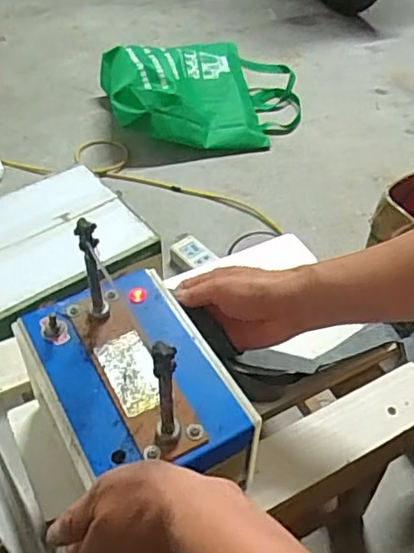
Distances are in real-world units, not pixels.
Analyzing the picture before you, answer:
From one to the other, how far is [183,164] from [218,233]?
0.194m

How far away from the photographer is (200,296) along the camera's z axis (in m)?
0.538

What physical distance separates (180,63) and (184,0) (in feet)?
1.709

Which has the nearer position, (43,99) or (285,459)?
(285,459)

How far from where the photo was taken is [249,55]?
1451mm

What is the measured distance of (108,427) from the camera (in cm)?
41.8

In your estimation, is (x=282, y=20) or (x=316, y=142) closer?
(x=316, y=142)

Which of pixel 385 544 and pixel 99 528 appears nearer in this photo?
pixel 99 528

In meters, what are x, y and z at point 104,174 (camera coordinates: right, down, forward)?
(-0.210, -0.210, 1.214)

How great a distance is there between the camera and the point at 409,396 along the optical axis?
0.569 metres

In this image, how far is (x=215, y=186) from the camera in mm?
1183

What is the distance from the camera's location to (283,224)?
3.746 feet

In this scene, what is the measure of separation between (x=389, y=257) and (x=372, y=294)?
0.032m

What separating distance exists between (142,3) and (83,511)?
1658mm

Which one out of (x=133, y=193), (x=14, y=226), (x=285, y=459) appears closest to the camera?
(x=285, y=459)

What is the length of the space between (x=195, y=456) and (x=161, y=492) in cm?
8.0

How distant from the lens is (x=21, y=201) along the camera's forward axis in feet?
3.192

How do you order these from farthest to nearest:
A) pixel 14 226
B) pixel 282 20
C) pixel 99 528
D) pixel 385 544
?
pixel 282 20 > pixel 14 226 > pixel 385 544 > pixel 99 528

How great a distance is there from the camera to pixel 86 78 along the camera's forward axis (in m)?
1.464

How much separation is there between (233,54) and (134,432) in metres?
1.153

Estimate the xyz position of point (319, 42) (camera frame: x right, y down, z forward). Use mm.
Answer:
(312, -650, 1615)

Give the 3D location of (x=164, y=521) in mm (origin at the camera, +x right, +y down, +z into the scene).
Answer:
(-22, 128, 314)

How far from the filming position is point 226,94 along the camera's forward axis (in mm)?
1278
